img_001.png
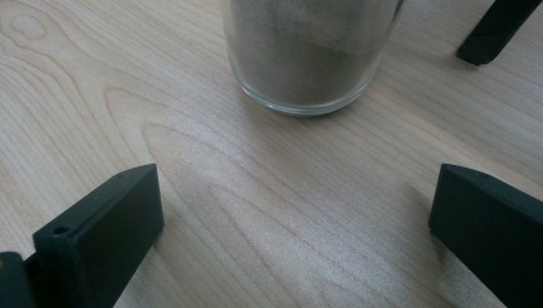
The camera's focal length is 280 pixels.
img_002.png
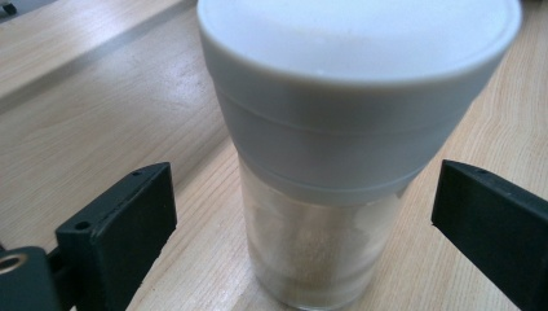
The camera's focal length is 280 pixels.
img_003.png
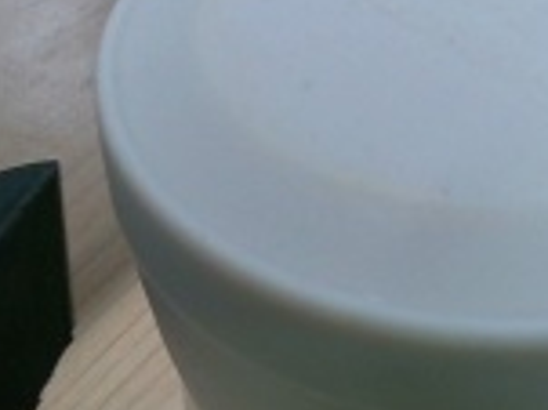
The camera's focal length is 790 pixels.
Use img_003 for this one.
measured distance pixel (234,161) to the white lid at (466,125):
2.4 cm
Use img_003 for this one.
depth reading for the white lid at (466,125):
7.8 cm
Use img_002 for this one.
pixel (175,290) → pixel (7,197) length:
15.5 cm
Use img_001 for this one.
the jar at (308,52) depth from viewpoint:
5.9 cm
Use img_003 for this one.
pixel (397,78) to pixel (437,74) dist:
0.4 cm
